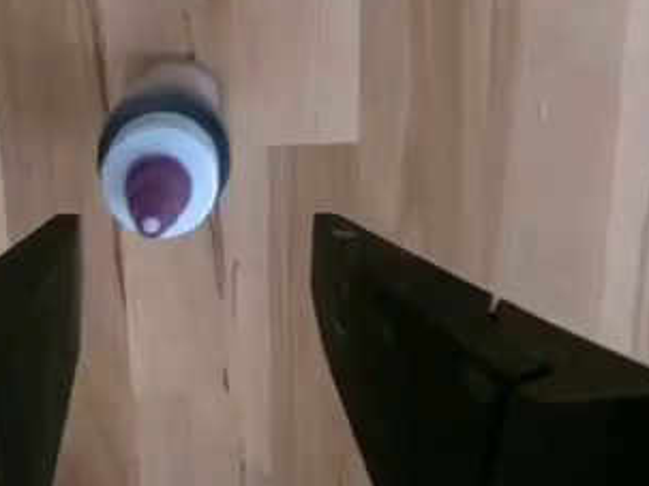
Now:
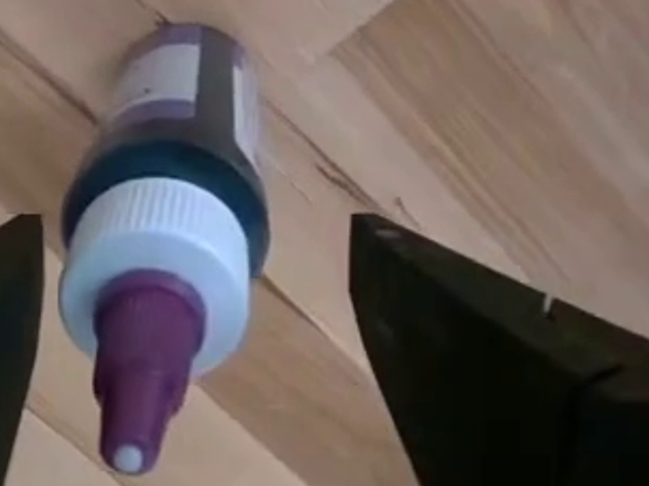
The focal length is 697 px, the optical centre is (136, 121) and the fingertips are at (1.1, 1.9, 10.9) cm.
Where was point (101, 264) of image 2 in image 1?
[137, 147]
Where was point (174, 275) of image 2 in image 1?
[181, 168]
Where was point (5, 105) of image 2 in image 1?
[53, 30]
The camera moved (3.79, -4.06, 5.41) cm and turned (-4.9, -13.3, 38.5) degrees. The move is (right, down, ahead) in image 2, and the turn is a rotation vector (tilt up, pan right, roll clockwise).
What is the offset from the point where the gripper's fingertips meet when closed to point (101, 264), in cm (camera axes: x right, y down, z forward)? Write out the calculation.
In image 1: (137, 147)
Lens distortion: small
Corrected for the turn = (137, 147) rotated by (4.9, 13.3, -38.5) degrees = (287, 31)
Disparity in y = 31 - 264 = -233 px
Pixels from centre = 31 - 121 = -90 px
Depth = (focal length * move down - pixels from centre * move ahead) / disparity = (697 * (-4.06) - (-90) * 5.41) / (-233) = (-2829.82 - (-486.9)) / (-233) = -2342.92 / (-233) = 10.1 cm
Right of the camera = (x - centre x) * depth / focal length = (101 - 136) * 10.1 / 697 = -0.5 cm
Down from the camera = (y - centre y) * depth / focal length = (264 - 121) * 10.1 / 697 = 2.1 cm
From the fingertips = (right, down, depth) - fingertips = (-0.5, 2.1, 10.1) - (1.1, 1.9, 10.9) = (-1.6, 0.2, -0.8) cm
Between the fingers? yes
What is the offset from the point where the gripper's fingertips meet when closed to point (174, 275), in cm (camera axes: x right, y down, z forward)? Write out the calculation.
In image 1: (181, 168)
Lens distortion: small
Corrected for the turn = (181, 168) rotated by (4.9, 13.3, -38.5) degrees = (338, 19)
Disparity in y = 19 - 275 = -256 px
Pixels from centre = 19 - 121 = -102 px
Depth = (focal length * move down - pixels from centre * move ahead) / disparity = (697 * (-4.06) - (-102) * 5.41) / (-256) = (-2829.82 - (-551.82)) / (-256) = -2278 / (-256) = 8.9 cm
Right of the camera = (x - centre x) * depth / focal length = (174 - 136) * 8.9 / 697 = 0.5 cm
Down from the camera = (y - centre y) * depth / focal length = (275 - 121) * 8.9 / 697 = 2.0 cm
From the fingertips = (right, down, depth) - fingertips = (0.5, 2.0, 8.9) - (1.1, 1.9, 10.9) = (-0.6, 0.1, -2.0) cm
Between the fingers? yes
